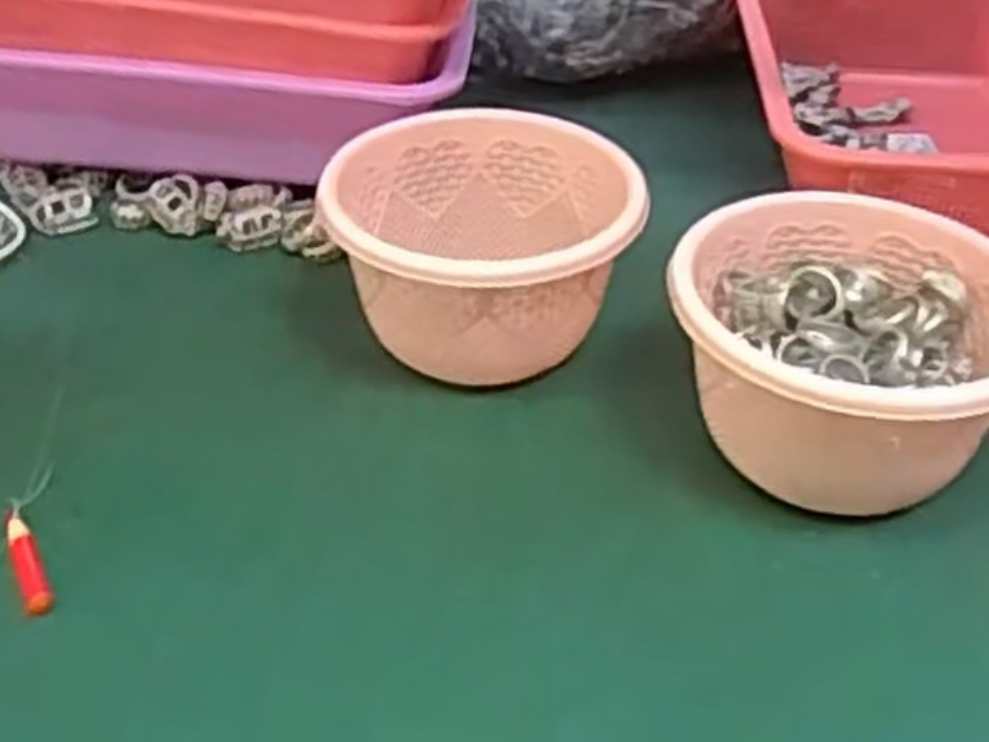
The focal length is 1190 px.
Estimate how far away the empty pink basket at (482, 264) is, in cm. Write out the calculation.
Edge pixels: (316, 209), (651, 209)
Physical size ≈ 16.2 cm
Size in pixels = 651 − 316 = 335 px
Depth = focal length × physical size ÷ size in pixels = 1190 × 16.2 ÷ 335 = 57.5 cm
